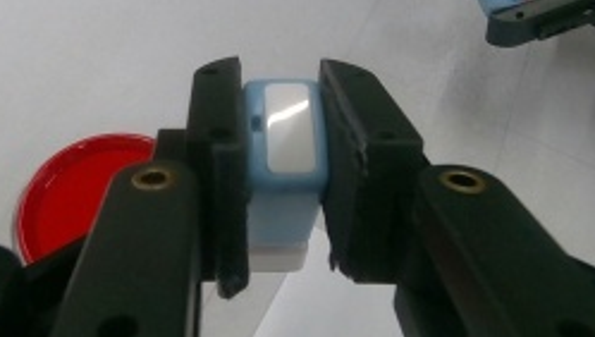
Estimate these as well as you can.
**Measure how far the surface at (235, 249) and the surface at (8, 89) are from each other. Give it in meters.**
0.205 meters.

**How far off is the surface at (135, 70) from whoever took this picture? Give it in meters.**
0.259 meters.

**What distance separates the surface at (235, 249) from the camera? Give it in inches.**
3.5 inches.

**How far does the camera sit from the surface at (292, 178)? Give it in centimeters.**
9.9 centimeters.

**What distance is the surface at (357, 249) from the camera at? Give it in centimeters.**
9.1 centimeters.

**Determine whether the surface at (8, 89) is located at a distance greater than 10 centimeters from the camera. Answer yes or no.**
Yes.

